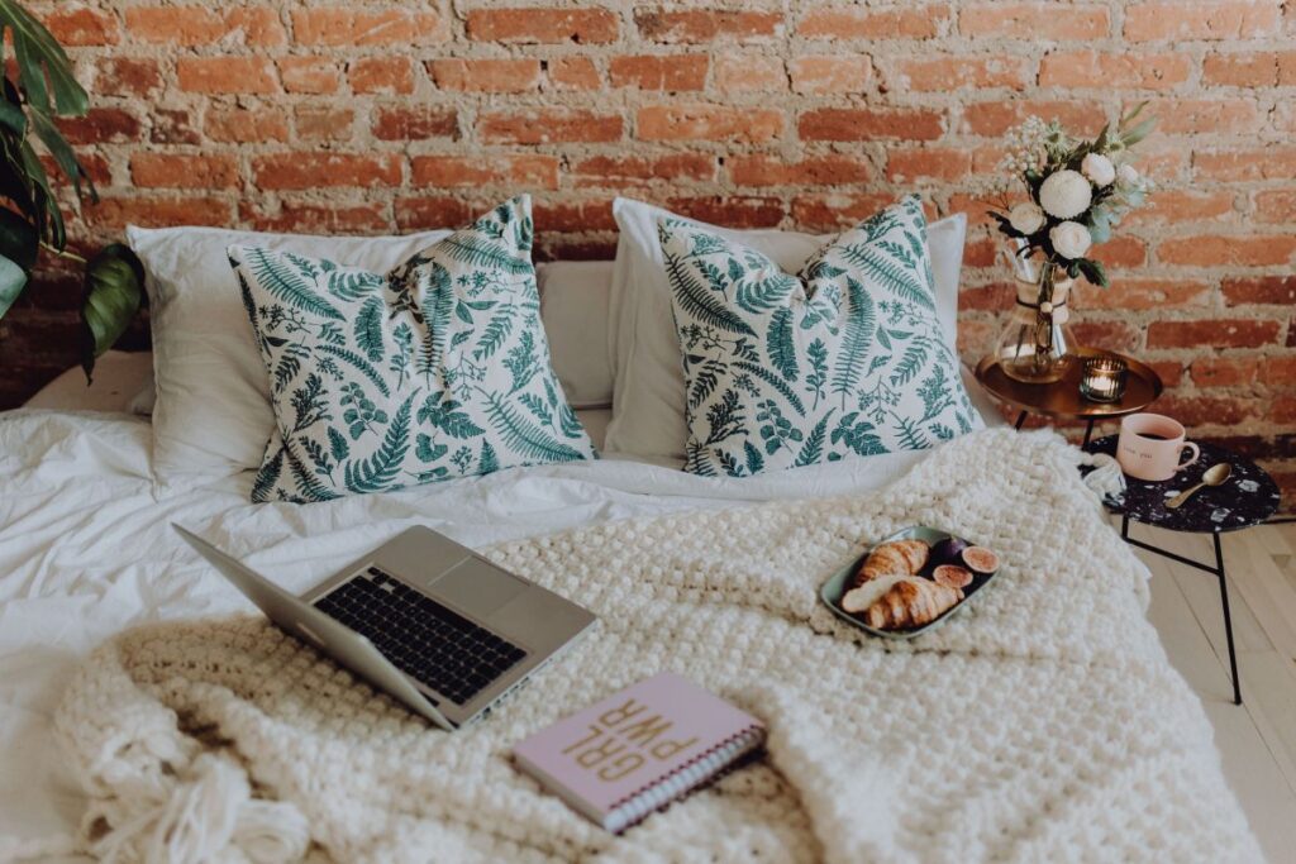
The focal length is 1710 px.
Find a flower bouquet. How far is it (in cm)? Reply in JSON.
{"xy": [1061, 229], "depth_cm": 245.2}
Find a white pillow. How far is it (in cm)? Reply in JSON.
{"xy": [656, 320], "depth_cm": 248.5}
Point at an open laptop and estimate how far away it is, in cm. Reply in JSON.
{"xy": [420, 621], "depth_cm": 200.6}
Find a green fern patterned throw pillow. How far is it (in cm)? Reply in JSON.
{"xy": [406, 364], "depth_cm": 231.8}
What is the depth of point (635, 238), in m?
2.523
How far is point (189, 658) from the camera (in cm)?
192.9
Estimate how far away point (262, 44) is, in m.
2.622
